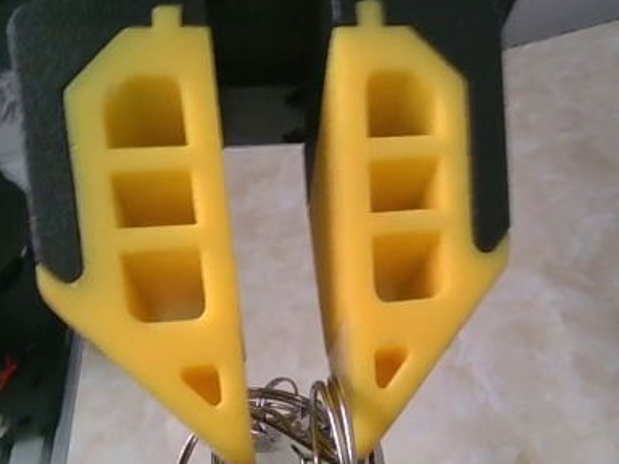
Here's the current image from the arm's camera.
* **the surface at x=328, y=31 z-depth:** 99 millimeters
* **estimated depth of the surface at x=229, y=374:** 88 millimeters
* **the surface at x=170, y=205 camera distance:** 96 millimeters
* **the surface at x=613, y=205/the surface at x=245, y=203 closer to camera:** The surface at x=613, y=205
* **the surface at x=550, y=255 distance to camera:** 453 millimeters
